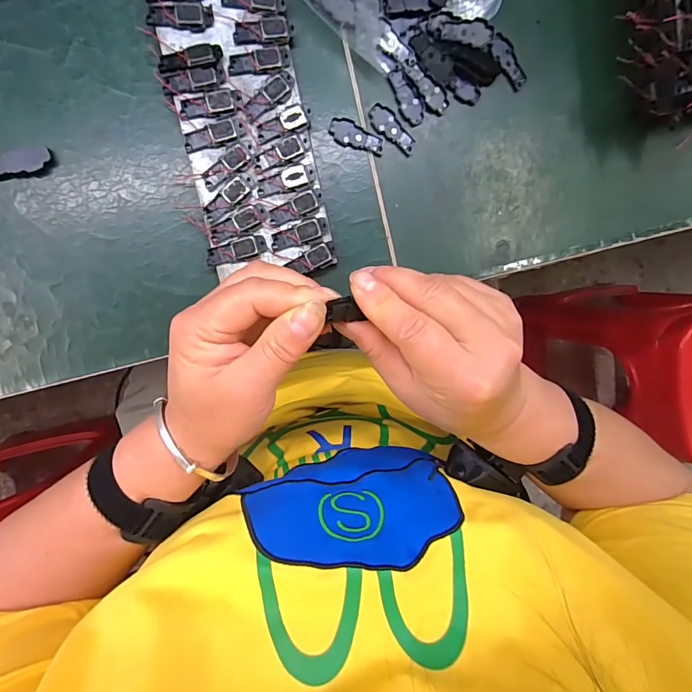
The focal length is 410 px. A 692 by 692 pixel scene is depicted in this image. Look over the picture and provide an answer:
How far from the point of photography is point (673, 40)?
0.864ft

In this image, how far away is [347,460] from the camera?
27.7 centimetres

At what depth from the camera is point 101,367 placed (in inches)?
10.44

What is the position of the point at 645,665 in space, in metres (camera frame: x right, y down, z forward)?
(0.134, 0.143, 0.182)

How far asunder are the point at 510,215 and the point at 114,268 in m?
0.277

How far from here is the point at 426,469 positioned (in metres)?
0.267

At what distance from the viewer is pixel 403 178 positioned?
29.0 cm

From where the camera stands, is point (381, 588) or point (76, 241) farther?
point (76, 241)

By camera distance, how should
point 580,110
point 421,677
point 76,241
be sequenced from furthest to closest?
point 580,110 > point 76,241 > point 421,677

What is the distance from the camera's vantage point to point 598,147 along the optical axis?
1.023 feet

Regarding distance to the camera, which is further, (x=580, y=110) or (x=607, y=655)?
(x=580, y=110)

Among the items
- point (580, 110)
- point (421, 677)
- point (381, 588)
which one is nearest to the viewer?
point (421, 677)

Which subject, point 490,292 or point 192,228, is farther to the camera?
point 192,228

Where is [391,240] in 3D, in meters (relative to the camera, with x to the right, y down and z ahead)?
(0.033, -0.076, 0.292)

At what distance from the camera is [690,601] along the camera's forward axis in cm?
22.1

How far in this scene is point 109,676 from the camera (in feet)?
0.582

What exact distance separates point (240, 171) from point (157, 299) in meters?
0.099

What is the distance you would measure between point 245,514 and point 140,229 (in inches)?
7.50

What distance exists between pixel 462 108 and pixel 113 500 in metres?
0.343

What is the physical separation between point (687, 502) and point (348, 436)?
0.237 meters

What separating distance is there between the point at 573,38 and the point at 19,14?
1.208 ft

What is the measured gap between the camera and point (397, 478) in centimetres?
25.8

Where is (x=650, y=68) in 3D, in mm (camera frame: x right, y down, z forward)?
(216, -197, 290)
